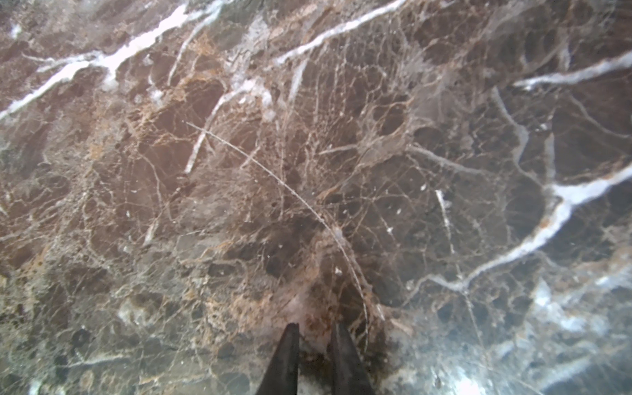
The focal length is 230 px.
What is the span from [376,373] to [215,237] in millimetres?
90

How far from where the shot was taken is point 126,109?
0.128 metres

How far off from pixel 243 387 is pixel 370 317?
6.3 cm

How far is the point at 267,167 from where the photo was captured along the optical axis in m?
0.112

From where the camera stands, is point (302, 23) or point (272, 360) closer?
point (272, 360)

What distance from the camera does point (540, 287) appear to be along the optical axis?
9.0cm

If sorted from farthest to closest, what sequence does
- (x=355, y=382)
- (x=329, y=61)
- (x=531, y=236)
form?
(x=329, y=61), (x=531, y=236), (x=355, y=382)

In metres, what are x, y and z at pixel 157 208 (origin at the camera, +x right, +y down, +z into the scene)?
(-0.082, 0.005, 0.117)

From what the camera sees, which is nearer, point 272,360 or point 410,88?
point 272,360

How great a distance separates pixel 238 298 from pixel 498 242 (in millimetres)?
114

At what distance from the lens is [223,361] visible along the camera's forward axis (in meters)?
0.103

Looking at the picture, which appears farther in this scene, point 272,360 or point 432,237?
point 432,237

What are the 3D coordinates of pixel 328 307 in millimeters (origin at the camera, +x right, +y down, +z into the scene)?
(5, 45, 100)

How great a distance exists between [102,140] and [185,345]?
0.371 feet

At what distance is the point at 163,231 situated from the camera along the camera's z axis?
0.115m

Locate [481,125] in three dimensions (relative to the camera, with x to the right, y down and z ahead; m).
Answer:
(0.071, -0.029, 0.101)

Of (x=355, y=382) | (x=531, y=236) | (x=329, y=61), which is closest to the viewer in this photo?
(x=355, y=382)

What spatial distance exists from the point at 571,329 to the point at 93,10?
0.282 meters

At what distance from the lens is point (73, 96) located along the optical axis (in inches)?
5.28

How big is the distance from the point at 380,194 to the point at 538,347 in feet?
0.260

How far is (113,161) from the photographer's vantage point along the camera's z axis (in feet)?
0.409

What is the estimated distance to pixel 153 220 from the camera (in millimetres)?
117

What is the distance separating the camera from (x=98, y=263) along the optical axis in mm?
118
